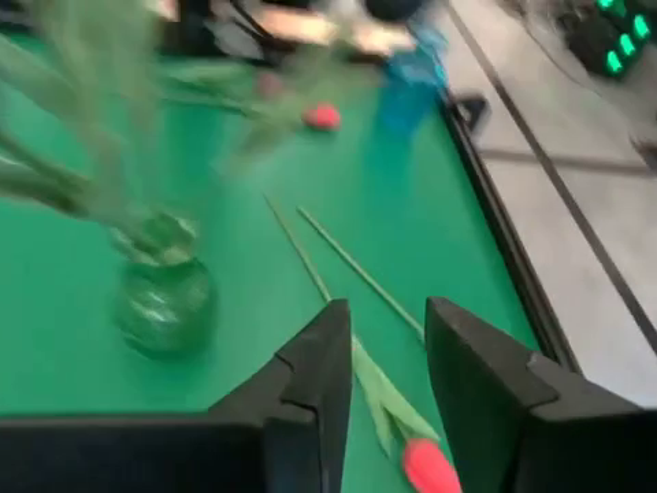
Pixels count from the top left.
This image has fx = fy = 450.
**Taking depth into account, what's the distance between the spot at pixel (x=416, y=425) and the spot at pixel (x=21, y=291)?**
0.34 meters.

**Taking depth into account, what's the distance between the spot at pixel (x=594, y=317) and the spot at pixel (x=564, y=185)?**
0.79 meters.

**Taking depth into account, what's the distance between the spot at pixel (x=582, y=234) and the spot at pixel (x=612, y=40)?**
1.92 meters.

